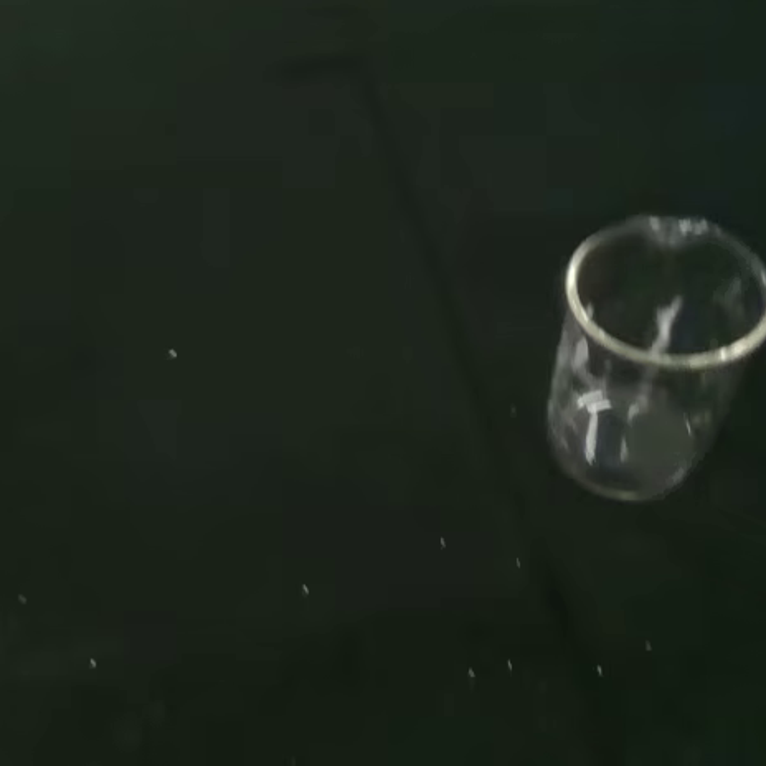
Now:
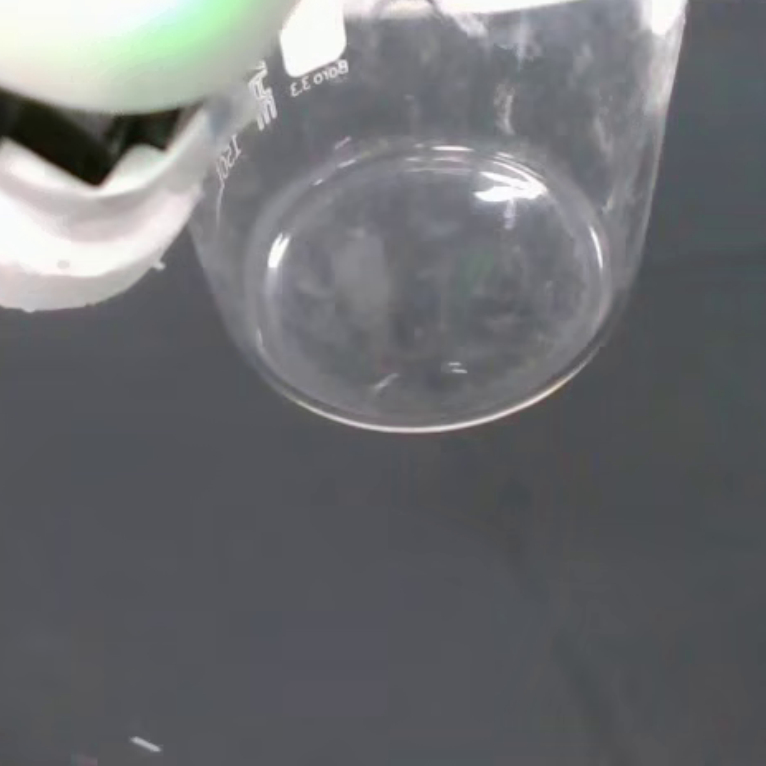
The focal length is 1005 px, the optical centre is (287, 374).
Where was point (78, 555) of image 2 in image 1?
[125, 243]
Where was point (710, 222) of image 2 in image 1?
out of view
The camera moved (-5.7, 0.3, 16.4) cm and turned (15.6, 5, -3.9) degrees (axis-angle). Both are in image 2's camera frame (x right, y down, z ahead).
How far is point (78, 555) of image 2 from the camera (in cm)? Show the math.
Match in image 1: (125, 243)
Lens distortion: small
Without the rotation = (125, 243) rotated by (-15.6, -5, 3.9) degrees = (33, 504)
Disparity in y = 504 - 555 = -51 px
Pixels from centre = 504 - 374 = 130 px
Depth = (focal length * move down - pixels from centre * move ahead) / disparity = (1005 * 0.3 - 130 * 16.4) / (-51) = (301.5 - 2132) / (-51) = -1830.5 / (-51) = 35.9 cm
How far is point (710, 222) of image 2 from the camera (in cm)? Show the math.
Match in image 1: out of view, so can't triangulate
Depth by eye ≈ 52.3 cm
